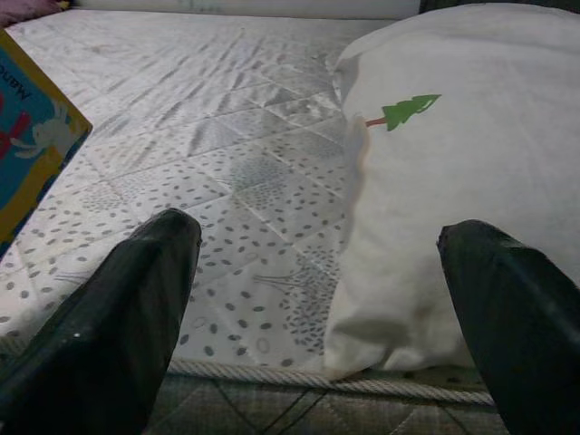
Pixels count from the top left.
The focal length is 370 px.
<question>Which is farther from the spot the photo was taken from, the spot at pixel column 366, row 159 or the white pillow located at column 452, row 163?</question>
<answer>The spot at pixel column 366, row 159.</answer>
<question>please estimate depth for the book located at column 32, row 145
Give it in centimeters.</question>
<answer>26.2 centimeters.</answer>
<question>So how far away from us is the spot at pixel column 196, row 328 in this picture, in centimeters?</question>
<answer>26.5 centimeters.</answer>
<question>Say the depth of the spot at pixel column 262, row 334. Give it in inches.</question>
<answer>10.4 inches.</answer>
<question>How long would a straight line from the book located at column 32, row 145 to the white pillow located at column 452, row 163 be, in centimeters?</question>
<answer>28.6 centimeters.</answer>
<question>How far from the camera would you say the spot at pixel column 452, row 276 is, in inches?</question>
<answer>3.8 inches.</answer>
